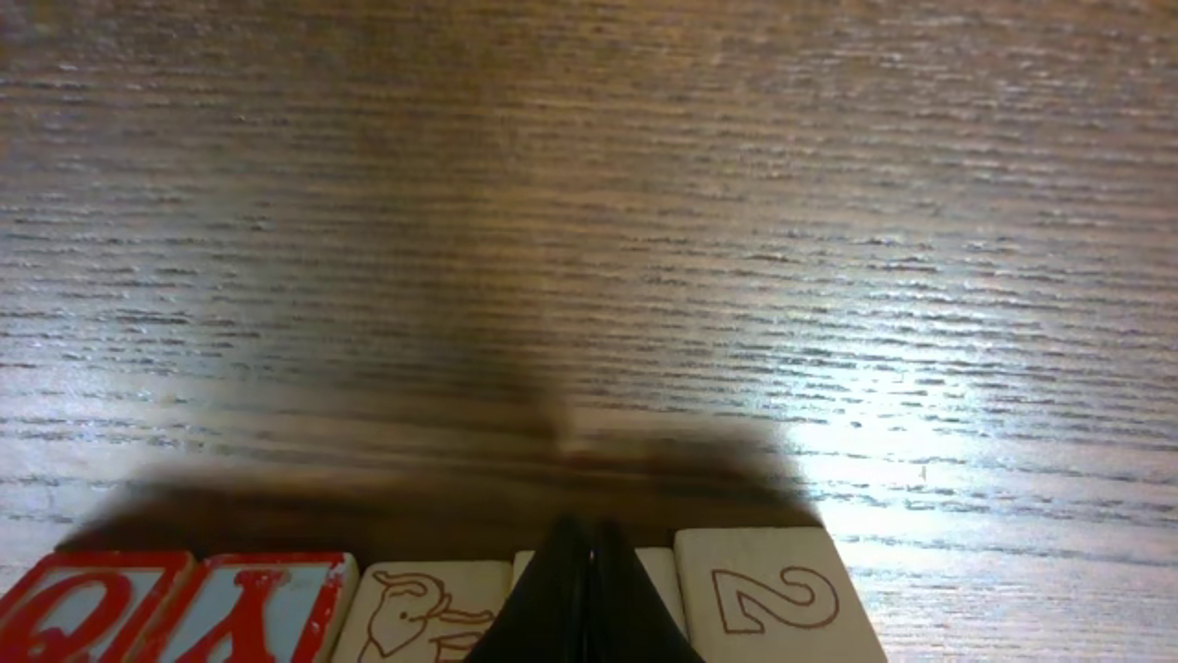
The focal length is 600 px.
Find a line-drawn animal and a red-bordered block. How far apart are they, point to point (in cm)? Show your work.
Line-drawn animal: at (418, 627), depth ≈ 10.3 cm
Red-bordered block: at (260, 606), depth ≈ 10.5 cm
Offset across the image ≈ 2.9 cm
Depth offset = 10.5 - 10.3 = 0.2 cm
Distance = √(offset across the image² + depth offset²) = √(2.9² + 0.2²) = 2.9 cm
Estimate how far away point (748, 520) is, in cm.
11.2
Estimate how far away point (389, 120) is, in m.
0.08
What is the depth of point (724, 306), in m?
0.09
